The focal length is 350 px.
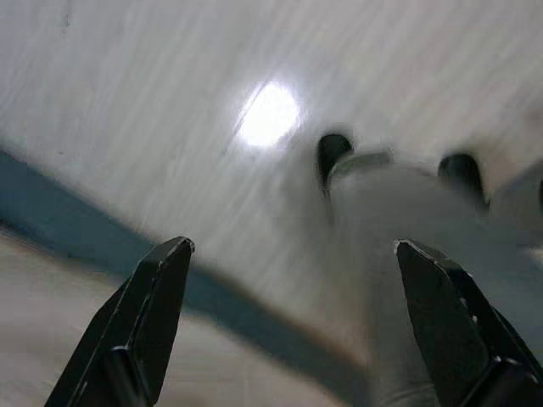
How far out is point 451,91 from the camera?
1.848ft

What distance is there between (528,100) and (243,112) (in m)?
0.467

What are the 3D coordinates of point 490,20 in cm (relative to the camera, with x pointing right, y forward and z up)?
(33.9, 54.0, 28.6)

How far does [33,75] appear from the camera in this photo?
588mm

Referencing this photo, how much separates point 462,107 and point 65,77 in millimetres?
668

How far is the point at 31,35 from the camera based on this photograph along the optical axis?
1.896 ft

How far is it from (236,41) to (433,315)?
55.8cm

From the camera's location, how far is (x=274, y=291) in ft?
2.188

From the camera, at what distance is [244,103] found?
1.934 feet

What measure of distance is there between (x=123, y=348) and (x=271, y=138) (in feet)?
1.817

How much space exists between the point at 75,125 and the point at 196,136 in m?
0.217

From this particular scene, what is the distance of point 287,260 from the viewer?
25.66 inches

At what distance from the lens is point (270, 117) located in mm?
593

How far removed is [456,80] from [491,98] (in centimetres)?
6.7

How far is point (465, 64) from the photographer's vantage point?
21.78 inches

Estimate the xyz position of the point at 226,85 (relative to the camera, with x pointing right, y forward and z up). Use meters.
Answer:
(-0.082, 0.581, 0.198)

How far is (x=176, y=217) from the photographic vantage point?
644mm

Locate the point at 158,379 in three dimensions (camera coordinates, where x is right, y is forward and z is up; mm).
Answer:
(-27, 80, -41)
